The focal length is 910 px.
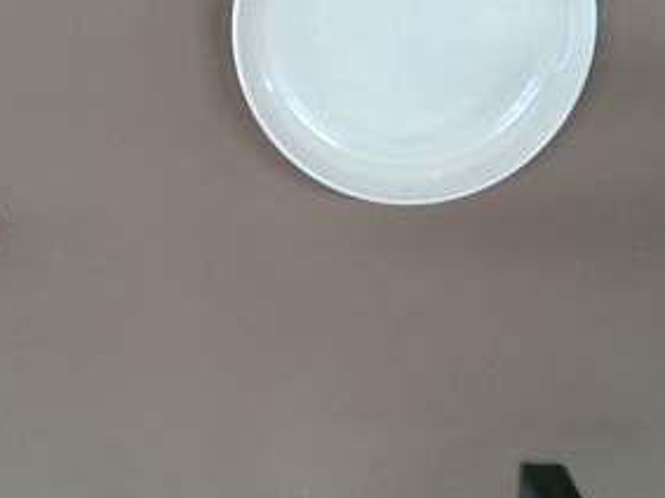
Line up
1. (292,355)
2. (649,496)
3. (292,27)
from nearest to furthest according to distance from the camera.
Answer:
(292,27), (292,355), (649,496)

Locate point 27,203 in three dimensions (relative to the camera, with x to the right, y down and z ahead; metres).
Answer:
(-0.184, -0.028, 0.544)

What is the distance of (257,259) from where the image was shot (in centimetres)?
56.3

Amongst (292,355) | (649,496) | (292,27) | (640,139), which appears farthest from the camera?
(649,496)

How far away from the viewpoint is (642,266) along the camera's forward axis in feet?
1.874

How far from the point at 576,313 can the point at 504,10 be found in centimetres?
20.1

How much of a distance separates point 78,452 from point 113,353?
0.079m

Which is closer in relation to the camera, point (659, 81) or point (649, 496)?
point (659, 81)

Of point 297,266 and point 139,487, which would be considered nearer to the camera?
point 297,266

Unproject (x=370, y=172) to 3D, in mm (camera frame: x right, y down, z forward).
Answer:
(22, -45, 529)

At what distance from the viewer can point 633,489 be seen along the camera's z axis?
638 millimetres

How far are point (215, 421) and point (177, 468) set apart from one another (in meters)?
0.045

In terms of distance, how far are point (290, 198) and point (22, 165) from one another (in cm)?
16.0

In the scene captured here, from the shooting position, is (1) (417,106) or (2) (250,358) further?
(2) (250,358)

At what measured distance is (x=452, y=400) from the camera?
607mm

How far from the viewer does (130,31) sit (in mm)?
505

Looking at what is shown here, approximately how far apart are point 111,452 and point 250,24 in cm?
30.4

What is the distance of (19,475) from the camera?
622mm

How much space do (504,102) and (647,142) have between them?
0.092 m

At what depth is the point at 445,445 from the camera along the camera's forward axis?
2.035ft

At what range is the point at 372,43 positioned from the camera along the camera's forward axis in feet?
1.662

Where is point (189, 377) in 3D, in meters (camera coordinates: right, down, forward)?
(-0.092, 0.081, 0.595)

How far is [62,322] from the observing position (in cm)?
57.7
